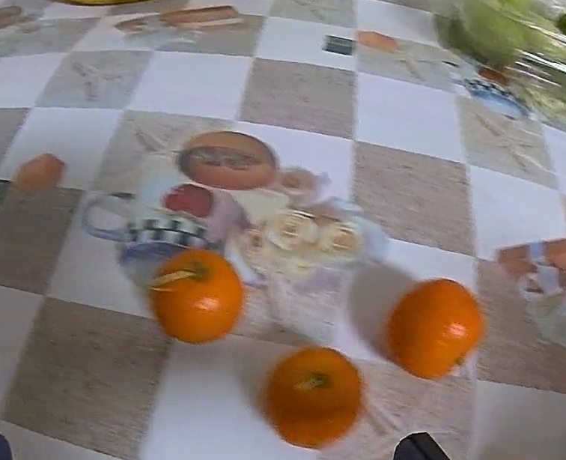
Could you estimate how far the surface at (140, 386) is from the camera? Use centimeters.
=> 17.1 centimeters
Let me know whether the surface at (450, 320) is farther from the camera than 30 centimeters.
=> No
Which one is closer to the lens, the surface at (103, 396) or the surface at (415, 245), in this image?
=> The surface at (103, 396)
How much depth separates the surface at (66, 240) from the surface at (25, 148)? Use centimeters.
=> 3.3 centimeters
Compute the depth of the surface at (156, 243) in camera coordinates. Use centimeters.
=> 20.7 centimeters
